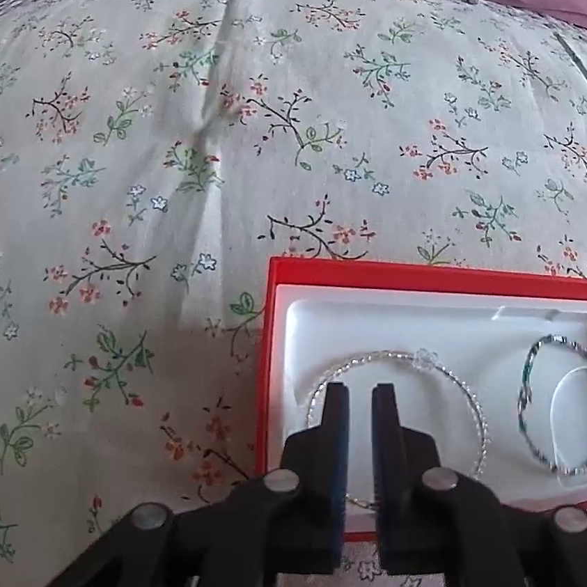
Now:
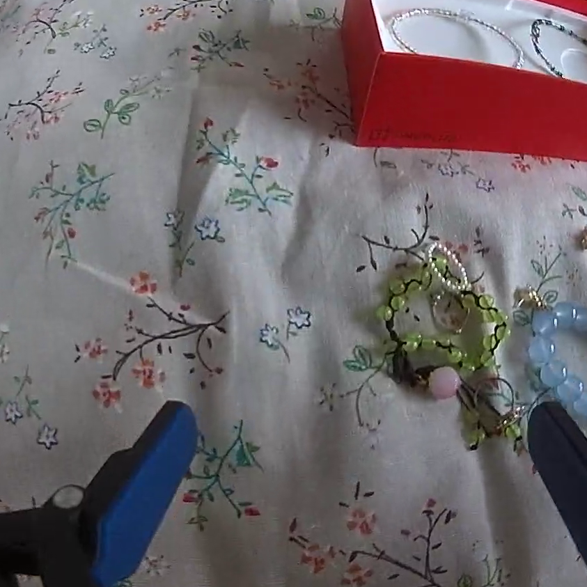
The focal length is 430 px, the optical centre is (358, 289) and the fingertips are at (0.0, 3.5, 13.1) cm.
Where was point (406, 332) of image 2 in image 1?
out of view
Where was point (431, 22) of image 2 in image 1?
[373, 375]
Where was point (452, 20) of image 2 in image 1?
[405, 367]
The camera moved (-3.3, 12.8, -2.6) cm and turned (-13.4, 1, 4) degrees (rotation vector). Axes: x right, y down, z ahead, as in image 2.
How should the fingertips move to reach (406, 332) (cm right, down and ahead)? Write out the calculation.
Same point in image 1: out of view, so can't triangulate
Depth ≈ 16.2 cm
Right of the camera = (x - centre x) × depth / focal length = (406 - 358) × 16.2 / 430 = 1.8 cm
Down from the camera = (y - centre y) × depth / focal length = (332 - 289) × 16.2 / 430 = 1.6 cm
From the fingertips = (right, down, depth) - fingertips = (1.8, 1.6, 16.2) - (0.0, 3.5, 13.1) = (1.8, -1.9, 3.1) cm
Is that point where the fingertips would close? no
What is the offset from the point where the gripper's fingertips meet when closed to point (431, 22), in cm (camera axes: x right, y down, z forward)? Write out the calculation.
Same point in image 1: (373, 375)
Lens distortion: too large to triangulate
Depth ≈ 17.6 cm
Right of the camera ≈ 3.5 cm
Down from the camera ≈ -12.9 cm
From the fingertips = (right, down, depth) - fingertips = (3.5, -12.9, 17.6) - (0.0, 3.5, 13.1) = (3.5, -16.4, 4.5) cm
Is that point where the fingertips would close? no
